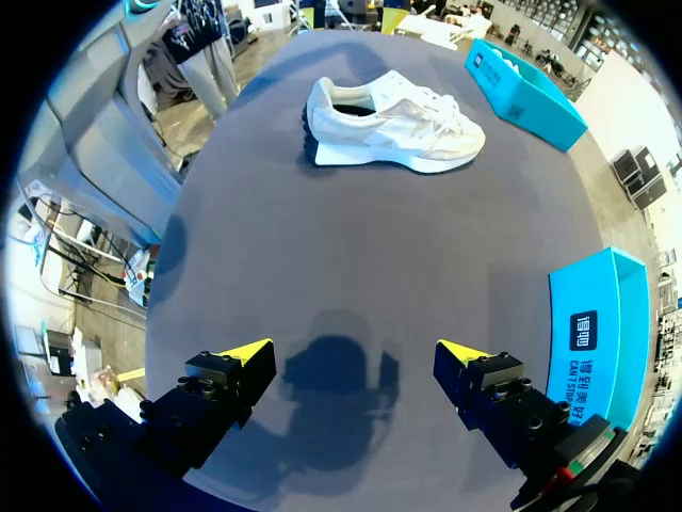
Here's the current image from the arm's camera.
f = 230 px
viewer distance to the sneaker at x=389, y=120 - 9 inches.
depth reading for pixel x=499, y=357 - 3 inches.
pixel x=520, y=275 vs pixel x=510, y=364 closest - Pixel x=510, y=364.
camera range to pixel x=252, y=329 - 9 inches.
